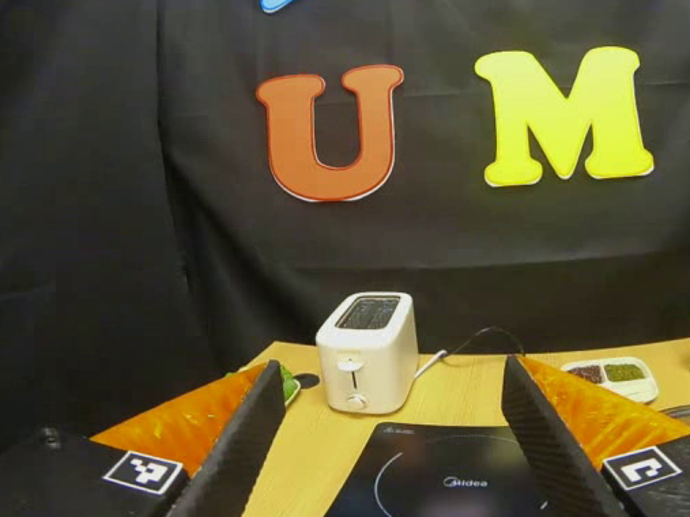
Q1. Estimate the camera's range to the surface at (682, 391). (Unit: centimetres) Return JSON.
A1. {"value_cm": 50}

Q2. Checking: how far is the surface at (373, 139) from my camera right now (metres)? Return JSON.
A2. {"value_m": 0.80}

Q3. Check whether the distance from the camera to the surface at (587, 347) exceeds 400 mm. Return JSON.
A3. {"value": true}

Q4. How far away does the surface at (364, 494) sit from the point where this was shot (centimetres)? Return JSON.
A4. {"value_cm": 43}

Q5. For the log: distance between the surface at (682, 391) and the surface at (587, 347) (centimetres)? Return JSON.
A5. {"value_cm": 30}

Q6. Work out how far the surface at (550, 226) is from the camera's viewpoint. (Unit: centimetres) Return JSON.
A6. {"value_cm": 76}

